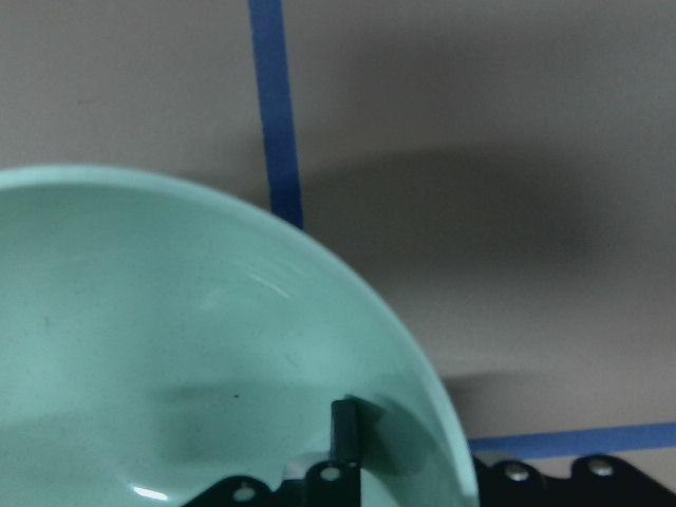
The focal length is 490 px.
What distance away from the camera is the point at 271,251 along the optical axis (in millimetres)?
138

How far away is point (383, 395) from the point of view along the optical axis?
142mm

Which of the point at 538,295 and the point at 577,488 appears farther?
the point at 538,295

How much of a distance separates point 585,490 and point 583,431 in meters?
0.078

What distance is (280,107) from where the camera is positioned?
15.1 cm

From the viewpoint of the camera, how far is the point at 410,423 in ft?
0.458

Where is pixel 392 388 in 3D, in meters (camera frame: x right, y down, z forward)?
(0.015, 0.039, 0.143)

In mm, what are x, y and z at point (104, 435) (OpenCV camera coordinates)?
(-74, 56, 152)

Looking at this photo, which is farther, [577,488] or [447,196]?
[447,196]

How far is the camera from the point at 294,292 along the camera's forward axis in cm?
14.1

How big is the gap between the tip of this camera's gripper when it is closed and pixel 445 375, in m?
0.029

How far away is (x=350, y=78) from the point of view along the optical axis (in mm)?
148

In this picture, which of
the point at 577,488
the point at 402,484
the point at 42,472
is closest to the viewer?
the point at 577,488

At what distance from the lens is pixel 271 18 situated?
5.73 inches

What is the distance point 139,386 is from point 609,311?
152mm

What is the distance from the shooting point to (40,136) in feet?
0.494

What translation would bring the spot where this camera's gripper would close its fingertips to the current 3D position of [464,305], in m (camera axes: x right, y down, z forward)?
(0.028, -0.041, 0.001)

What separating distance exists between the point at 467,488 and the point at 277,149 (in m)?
0.107

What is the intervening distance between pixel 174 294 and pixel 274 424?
0.051 meters

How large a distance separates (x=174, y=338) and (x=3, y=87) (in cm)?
9.2

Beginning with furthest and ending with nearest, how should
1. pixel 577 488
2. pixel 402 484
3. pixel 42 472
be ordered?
pixel 42 472
pixel 402 484
pixel 577 488

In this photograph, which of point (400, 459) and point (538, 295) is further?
point (538, 295)

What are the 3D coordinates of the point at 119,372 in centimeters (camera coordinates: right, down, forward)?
(-6.7, 3.5, 14.8)

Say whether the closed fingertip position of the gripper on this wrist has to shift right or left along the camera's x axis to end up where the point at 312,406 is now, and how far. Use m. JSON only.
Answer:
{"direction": "left", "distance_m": 0.021}

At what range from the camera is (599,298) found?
16.0cm
